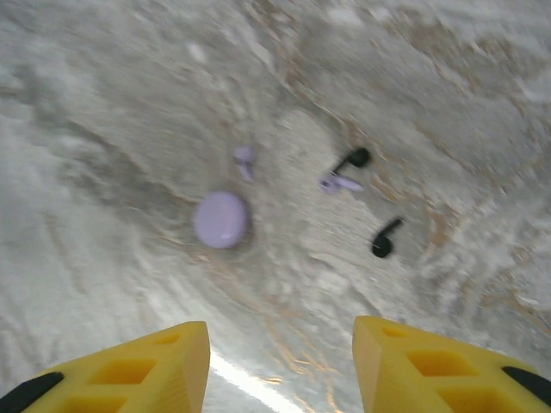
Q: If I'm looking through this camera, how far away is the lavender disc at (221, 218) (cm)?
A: 28.2 cm
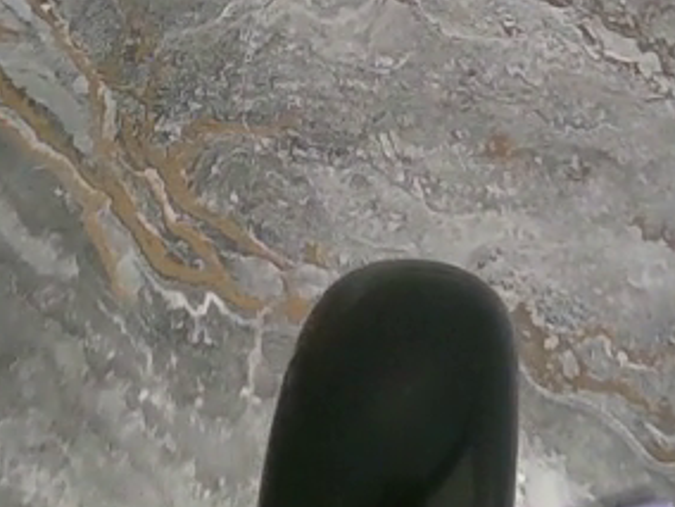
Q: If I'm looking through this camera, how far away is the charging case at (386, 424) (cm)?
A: 6.5 cm
